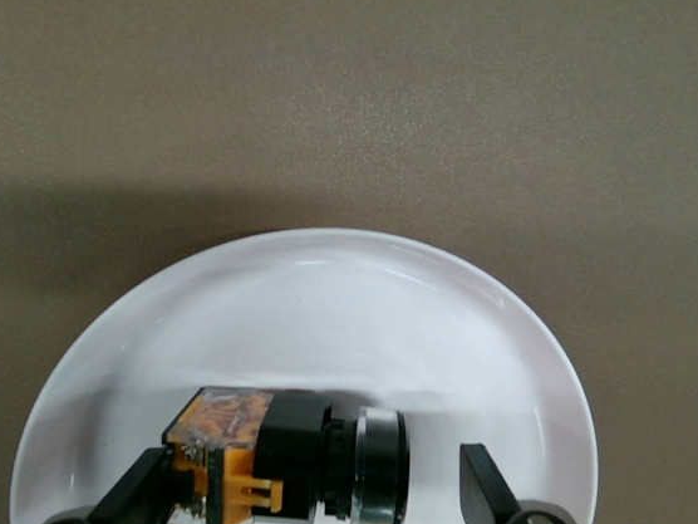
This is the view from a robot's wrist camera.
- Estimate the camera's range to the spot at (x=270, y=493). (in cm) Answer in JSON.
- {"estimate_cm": 12.5}
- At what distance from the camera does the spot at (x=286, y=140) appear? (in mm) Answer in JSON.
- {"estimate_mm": 151}
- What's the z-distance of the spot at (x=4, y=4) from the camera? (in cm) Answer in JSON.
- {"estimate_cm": 13.7}
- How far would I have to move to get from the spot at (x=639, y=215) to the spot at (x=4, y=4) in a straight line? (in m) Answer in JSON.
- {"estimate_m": 0.207}
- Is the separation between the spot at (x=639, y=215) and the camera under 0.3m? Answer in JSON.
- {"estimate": true}
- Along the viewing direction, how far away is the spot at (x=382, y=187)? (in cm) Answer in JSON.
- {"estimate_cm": 15.6}
